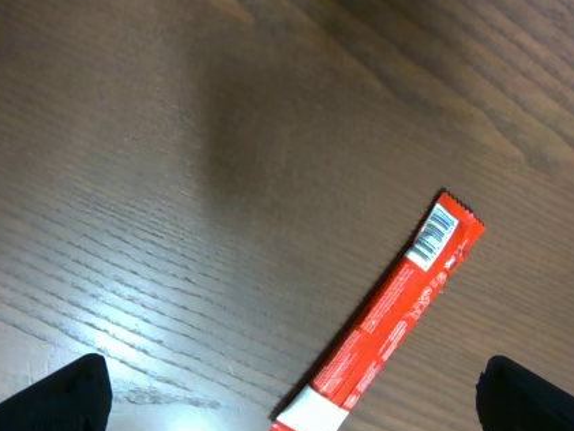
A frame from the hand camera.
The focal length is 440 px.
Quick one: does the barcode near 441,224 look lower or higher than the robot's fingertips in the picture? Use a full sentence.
In the picture, the barcode near 441,224 appears higher than the robot's fingertips.

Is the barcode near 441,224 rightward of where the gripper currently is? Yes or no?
Yes

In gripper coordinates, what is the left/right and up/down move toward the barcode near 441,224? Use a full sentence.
To line the gripper up with the barcode near 441,224 in its own frame, it should move 79 mm right and 29 mm down.

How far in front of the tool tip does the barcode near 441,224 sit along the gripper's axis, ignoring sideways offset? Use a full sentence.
Along where the gripper points, the separation between its tips and the barcode near 441,224 is 137 mm.

